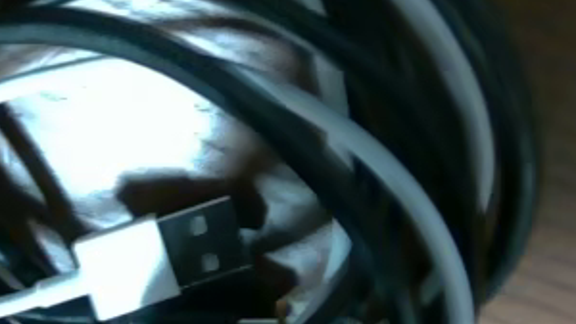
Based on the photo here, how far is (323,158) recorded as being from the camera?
8.3 centimetres

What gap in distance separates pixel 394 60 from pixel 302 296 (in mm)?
46

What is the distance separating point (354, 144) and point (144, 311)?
47 mm

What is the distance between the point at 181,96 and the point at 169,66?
0.02 metres

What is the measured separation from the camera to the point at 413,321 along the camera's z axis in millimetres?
90

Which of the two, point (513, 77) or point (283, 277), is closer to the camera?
point (513, 77)

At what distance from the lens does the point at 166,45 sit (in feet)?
0.26

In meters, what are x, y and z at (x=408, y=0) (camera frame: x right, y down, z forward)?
(0.014, -0.020, 0.078)

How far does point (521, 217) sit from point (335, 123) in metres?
0.03

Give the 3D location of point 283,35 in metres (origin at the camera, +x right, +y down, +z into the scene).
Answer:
(-0.001, -0.016, 0.080)

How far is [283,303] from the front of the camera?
109mm

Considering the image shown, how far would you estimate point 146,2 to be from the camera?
8.7 cm

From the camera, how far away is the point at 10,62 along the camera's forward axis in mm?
92

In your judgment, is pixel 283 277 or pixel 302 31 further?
pixel 283 277

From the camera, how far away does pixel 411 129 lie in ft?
0.27

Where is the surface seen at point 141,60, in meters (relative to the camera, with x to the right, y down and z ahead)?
(-0.019, -0.013, 0.079)

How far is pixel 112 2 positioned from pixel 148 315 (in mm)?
51

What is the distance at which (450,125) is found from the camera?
0.282 ft

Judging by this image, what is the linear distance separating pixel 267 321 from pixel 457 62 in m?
0.05

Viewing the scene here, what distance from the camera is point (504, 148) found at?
8.5 cm
